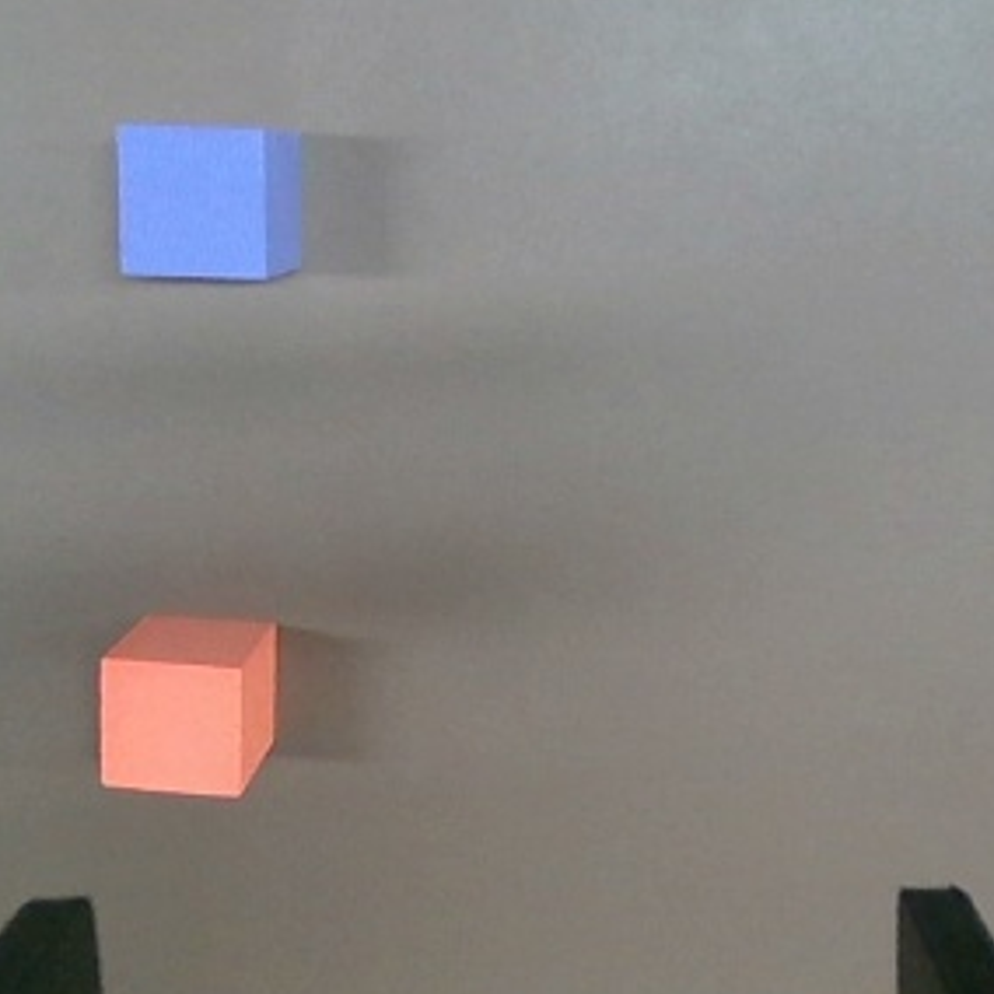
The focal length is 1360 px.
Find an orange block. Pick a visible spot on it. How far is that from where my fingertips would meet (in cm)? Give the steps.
Where the fingertips would meet: pixel (500, 915), depth ≈ 16.4 cm
Orange block: pixel (190, 708), depth ≈ 58.1 cm
Ahead = object depth - fingertip depth = 58.1 - 16.4 = 41.7 cm
Right of the fingertips ≈ -16.1 cm
Down from the fingertips ≈ 6.4 cm
Straight-line distance = sqrt(ahead^2 + right^2 + down^2) = sqrt(41.7^2 + (-16.1)^2 + 6.4^2) = 45.2 cm
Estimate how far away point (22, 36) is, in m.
0.585
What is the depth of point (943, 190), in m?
0.586
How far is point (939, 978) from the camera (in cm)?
13.2
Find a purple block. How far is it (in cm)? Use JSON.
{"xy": [208, 208], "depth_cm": 53.7}
